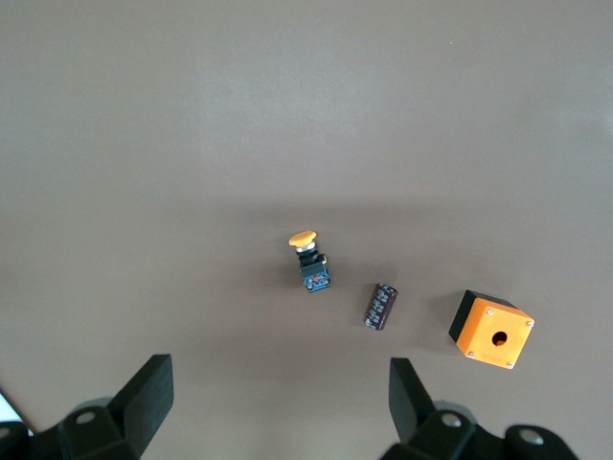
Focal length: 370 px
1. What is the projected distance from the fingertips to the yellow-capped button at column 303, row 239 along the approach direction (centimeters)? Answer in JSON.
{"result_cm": 34.0}
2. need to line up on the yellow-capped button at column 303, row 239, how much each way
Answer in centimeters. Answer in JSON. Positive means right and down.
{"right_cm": 0.6, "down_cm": -1.0}
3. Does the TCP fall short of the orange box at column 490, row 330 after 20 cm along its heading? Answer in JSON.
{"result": true}
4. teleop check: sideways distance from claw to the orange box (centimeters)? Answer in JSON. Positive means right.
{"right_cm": 25.9}
